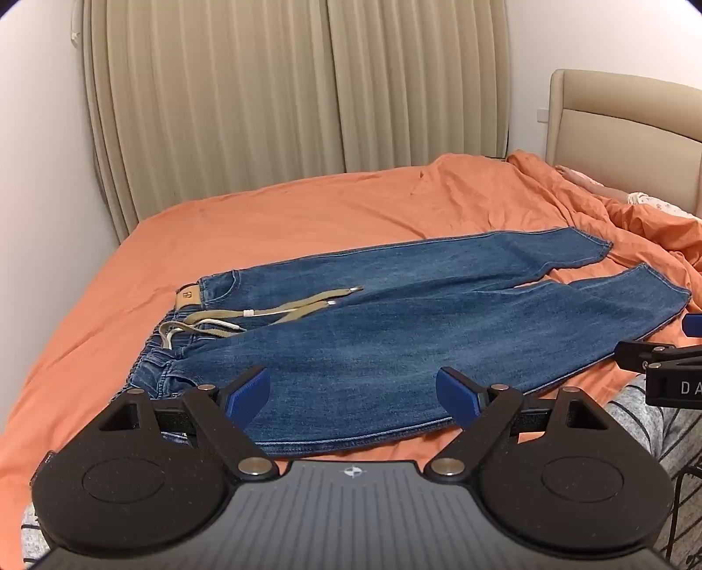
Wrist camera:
Question: Report the point-to-point distance between the beige drawstring at column 298, row 302 and the orange bedsheet at column 263, row 211.
Answer: 50.5 cm.

Question: Tell me which of the orange bedsheet at column 263, row 211 and the point at column 587, row 261 is more distant from the lens.
Answer: The orange bedsheet at column 263, row 211.

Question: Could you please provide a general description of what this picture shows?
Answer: The picture shows a pair of blue jeans laid out on a bed with an orange cover, with curtains behind it and a dark gripper in the foreground.

Question: Range to the point at column 543, row 308?
Answer: 43.8 cm.

Question: Which is at less depth: the beige drawstring at column 298, row 302 or the point at column 397, row 119?
Answer: The beige drawstring at column 298, row 302.

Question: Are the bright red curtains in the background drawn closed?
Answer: The curtains are drawn closed, but they are beige rather than bright red.

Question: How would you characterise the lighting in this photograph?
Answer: Bright and fairly even.

